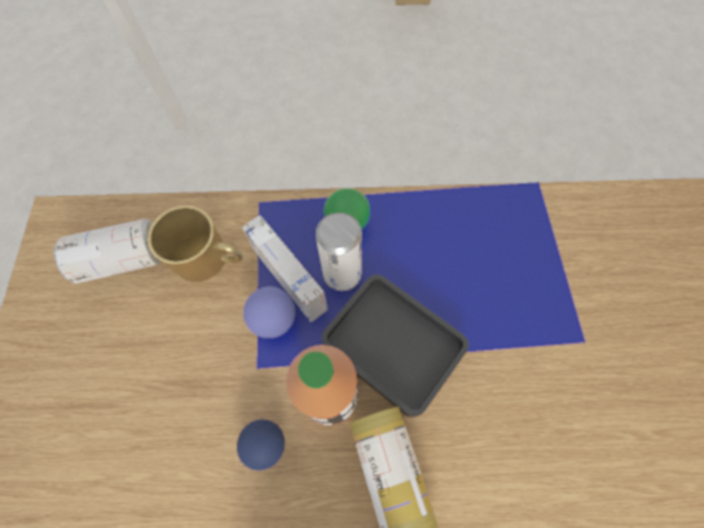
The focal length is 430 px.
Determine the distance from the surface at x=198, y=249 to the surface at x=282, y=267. 6.7 inches
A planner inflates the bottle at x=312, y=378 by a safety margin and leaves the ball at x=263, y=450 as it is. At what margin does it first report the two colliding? 1.4 inches
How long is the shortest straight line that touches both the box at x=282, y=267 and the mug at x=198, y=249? 0.8 inches
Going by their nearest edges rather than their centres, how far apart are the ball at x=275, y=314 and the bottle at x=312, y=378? 2.5 inches
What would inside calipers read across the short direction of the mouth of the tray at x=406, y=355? 4.3 inches
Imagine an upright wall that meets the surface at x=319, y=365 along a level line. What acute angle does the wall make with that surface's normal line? 0°
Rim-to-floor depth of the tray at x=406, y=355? 0.8 inches
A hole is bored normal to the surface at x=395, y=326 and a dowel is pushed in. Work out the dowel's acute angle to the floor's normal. 0°
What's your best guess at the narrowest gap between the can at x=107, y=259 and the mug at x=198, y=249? 0.3 inches
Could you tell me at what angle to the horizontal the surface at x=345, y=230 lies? 0°
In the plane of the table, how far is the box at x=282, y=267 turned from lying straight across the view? 51°
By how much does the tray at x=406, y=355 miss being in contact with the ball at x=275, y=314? 1.6 inches
